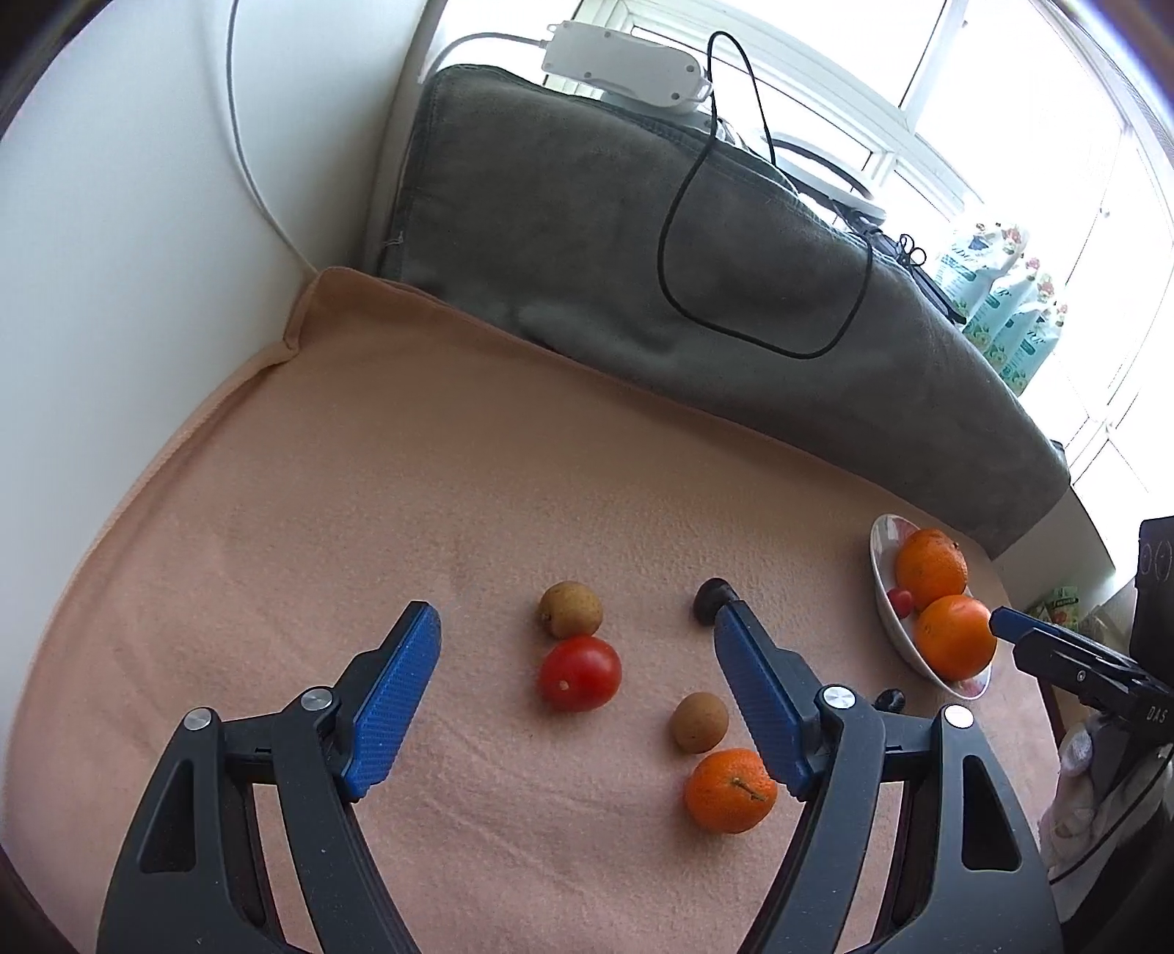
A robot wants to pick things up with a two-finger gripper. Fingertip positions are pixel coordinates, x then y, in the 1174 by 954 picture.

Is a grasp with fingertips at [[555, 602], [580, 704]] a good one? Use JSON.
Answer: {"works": false, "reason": "too_narrow"}

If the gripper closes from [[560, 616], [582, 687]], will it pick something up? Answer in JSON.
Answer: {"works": false, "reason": "too_narrow"}

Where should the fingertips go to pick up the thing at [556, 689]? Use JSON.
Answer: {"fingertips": [[506, 657], [622, 644]]}

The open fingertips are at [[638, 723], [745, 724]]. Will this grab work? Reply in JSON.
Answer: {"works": true}

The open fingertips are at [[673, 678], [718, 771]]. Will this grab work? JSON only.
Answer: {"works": true}

